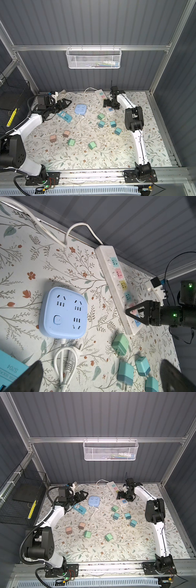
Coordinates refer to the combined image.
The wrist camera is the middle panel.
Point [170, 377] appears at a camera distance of 7.9 cm.
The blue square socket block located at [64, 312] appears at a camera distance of 26.3 cm.
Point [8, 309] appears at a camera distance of 22.7 cm.
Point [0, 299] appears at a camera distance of 22.5 cm.
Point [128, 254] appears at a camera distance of 58.3 cm.
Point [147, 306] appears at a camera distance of 35.6 cm.
